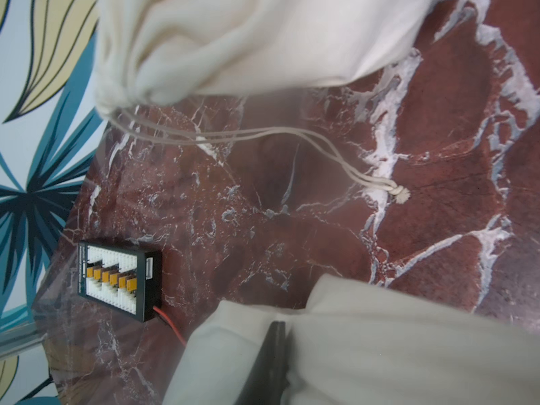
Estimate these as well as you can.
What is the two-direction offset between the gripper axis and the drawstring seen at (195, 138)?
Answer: 10.0 cm to the left / 3.8 cm up
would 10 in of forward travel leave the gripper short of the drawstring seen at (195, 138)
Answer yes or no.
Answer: no
